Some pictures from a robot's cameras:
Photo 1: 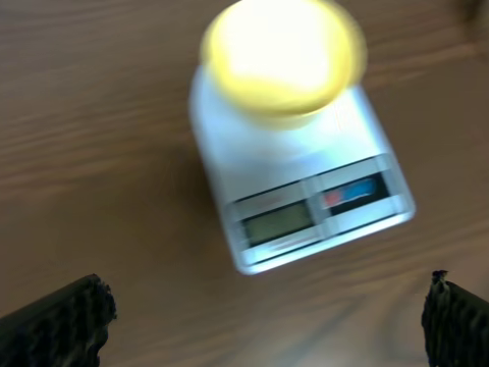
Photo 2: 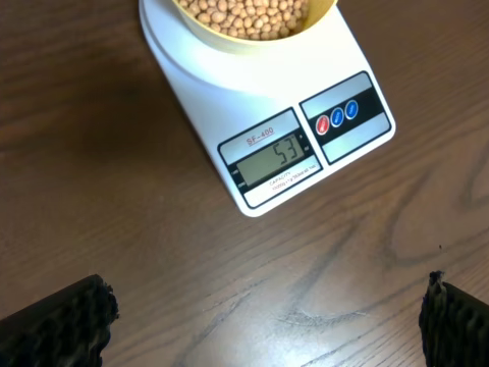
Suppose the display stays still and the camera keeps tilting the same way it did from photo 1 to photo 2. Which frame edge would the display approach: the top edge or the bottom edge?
the top edge
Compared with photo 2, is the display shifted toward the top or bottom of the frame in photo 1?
bottom
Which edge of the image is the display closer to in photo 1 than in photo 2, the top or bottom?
bottom
